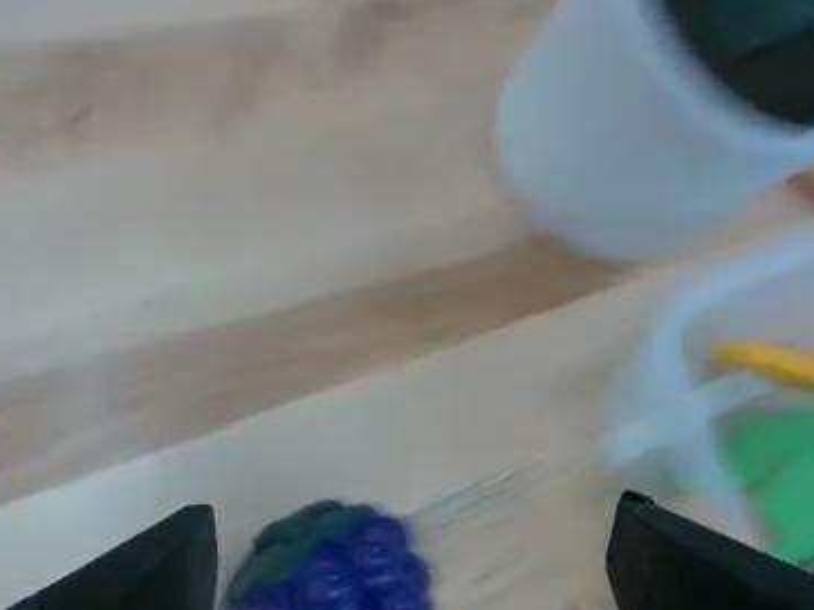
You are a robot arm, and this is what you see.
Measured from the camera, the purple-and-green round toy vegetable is 159 mm away.
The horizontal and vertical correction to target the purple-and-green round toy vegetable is 13 mm to the left and 39 mm down.
